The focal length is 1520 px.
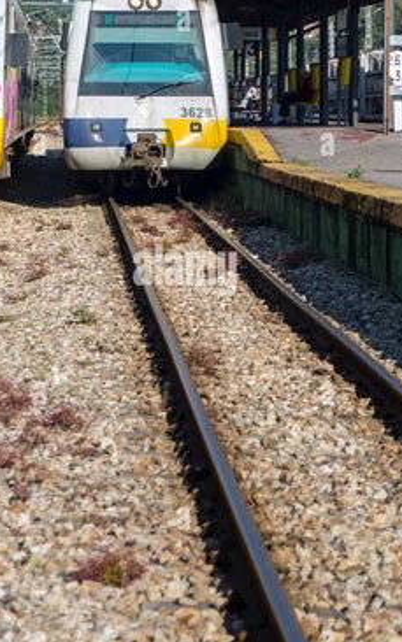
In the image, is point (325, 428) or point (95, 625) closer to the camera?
point (95, 625)

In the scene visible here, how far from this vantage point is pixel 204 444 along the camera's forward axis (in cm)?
710

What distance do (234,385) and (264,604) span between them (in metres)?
4.23

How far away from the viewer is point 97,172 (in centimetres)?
2157

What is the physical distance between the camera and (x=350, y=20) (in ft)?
104

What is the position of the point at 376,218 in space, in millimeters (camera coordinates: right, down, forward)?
(1485, -869, 12881)

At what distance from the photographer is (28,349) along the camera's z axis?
10.4m

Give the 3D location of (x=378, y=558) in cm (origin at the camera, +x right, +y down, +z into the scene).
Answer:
(66, 89, 570)

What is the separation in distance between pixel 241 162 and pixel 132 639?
56.4 feet

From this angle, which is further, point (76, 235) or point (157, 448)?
point (76, 235)

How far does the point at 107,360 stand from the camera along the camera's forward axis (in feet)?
32.5

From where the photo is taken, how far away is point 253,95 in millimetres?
58179

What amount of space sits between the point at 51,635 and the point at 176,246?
12.0 m

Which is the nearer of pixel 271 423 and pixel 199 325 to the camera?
pixel 271 423

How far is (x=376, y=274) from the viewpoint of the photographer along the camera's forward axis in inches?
518

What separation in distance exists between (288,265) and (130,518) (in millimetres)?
9048

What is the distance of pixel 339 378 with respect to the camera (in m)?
9.21

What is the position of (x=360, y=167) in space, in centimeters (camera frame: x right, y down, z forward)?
(207, -199, 1970)

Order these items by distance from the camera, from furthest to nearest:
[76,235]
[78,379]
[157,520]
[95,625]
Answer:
[76,235] → [78,379] → [157,520] → [95,625]

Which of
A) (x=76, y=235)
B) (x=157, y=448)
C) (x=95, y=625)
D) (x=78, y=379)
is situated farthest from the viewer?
(x=76, y=235)

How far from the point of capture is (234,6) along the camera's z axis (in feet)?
130

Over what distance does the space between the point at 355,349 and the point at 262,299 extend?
11.5ft

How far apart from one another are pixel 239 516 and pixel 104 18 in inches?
607
